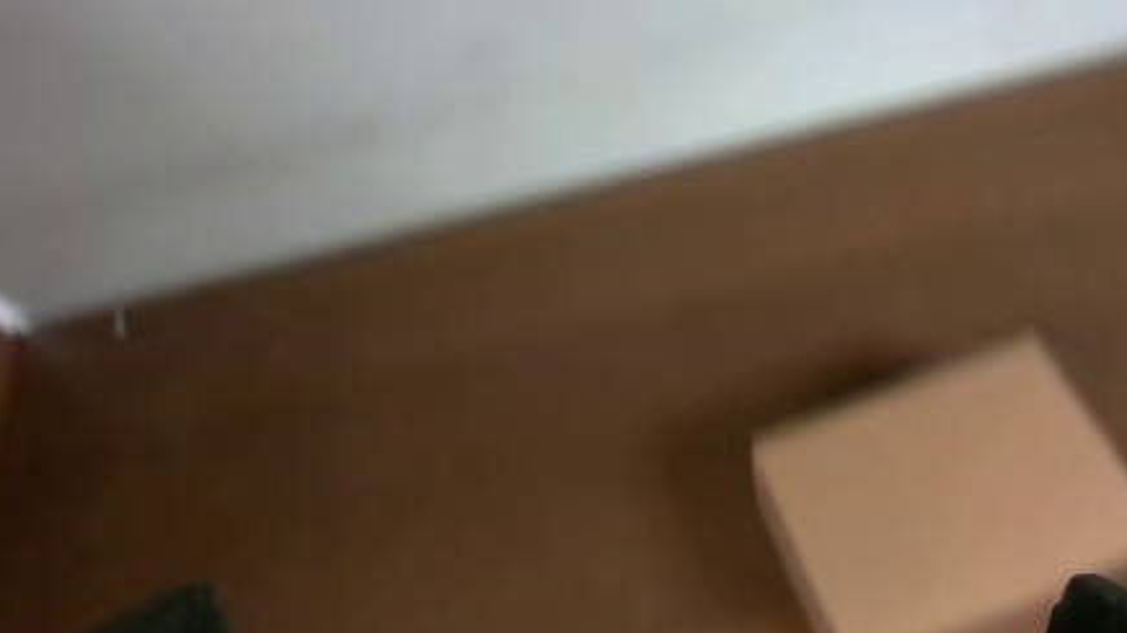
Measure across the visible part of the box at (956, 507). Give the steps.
Actual size ≈ 14.9 cm
Opposite edges: (902, 380), (1004, 617)
Size in the image = √((1004 − 902)² + (617 − 380)²) = 258 px
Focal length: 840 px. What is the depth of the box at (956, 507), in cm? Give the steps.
Depth = focal length × actual size ÷ size in the image = 840 × 14.9 ÷ 258 = 48.5 cm
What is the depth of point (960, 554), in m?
0.475
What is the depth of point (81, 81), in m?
0.616
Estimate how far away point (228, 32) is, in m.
0.606
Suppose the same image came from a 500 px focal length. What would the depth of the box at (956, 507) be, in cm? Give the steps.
Depth = focal length × actual size ÷ size in the image = 500 × 14.9 ÷ 258 = 28.9 cm
